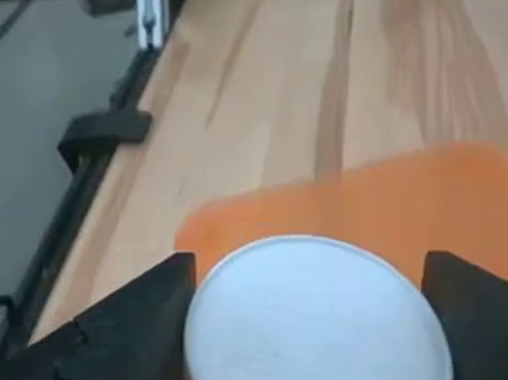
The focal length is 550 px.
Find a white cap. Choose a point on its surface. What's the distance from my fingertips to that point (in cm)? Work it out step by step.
Where the fingertips would meet: at (311, 271), depth ≈ 10.9 cm
White cap: at (318, 315), depth ≈ 9.2 cm
Ahead = object depth − fingertip depth = 9.2 − 10.9 = -1.7 cm
Right of the fingertips ≈ 0.0 cm
Down from the fingertips ≈ 0.4 cm
Total distance = √(ahead² + right² + down²) = √((-1.7)² + 0.0² + 0.4²) = 1.7 cm
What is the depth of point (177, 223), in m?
0.296
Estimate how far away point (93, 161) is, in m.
0.347
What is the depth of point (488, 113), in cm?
30.7
